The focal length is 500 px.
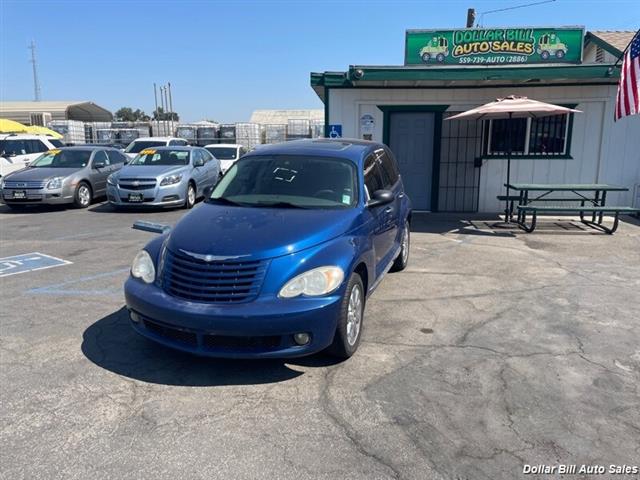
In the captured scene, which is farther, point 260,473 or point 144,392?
point 144,392

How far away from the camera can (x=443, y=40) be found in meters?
12.4

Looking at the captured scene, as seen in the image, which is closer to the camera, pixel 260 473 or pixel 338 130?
pixel 260 473

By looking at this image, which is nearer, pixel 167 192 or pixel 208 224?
pixel 208 224

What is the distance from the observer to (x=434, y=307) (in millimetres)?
5406

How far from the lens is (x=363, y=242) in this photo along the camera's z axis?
439 centimetres

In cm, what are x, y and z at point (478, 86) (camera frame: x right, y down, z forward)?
(360, -348, 1135)

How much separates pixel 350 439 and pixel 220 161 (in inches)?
609

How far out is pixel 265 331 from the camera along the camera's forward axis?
3.46 metres

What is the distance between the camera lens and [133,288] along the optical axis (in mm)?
3967

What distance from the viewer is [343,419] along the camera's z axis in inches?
127

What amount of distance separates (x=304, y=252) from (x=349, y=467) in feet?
5.15

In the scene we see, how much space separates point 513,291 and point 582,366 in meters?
2.05

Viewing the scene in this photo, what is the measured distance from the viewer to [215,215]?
442cm

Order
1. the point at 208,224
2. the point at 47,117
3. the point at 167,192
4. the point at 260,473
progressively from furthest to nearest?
the point at 47,117, the point at 167,192, the point at 208,224, the point at 260,473

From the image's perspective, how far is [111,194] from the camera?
39.6 feet

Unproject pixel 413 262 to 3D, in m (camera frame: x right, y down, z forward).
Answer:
(1.39, 0.33, 7.41)

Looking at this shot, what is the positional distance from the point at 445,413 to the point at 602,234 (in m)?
7.79

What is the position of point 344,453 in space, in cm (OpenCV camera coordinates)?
(14, 123, 288)

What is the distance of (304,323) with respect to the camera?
352cm

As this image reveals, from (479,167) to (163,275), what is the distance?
9329 millimetres

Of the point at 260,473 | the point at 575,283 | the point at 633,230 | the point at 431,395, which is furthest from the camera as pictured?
the point at 633,230

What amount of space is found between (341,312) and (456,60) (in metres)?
10.6
